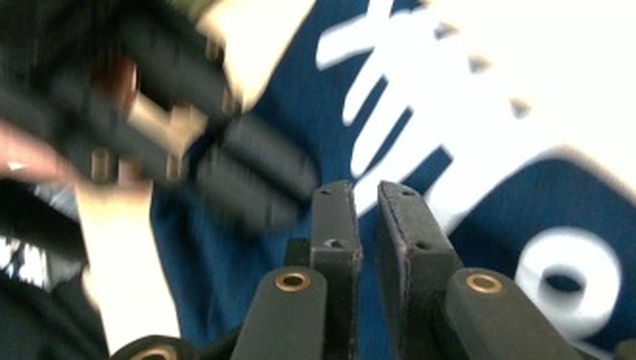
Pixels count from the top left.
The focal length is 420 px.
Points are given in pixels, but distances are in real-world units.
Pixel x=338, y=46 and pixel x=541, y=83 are 85 mm apart.
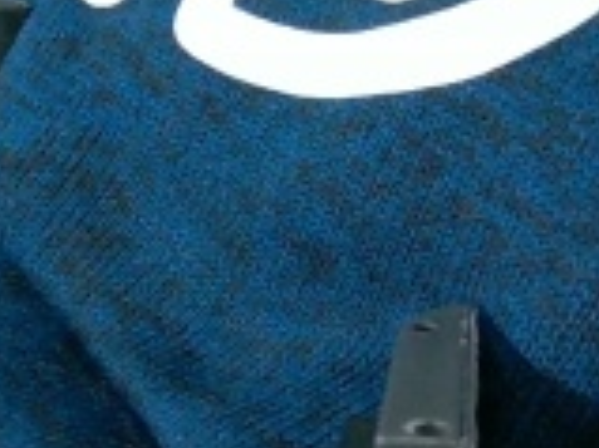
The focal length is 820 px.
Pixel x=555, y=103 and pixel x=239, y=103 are 62 mm apart.
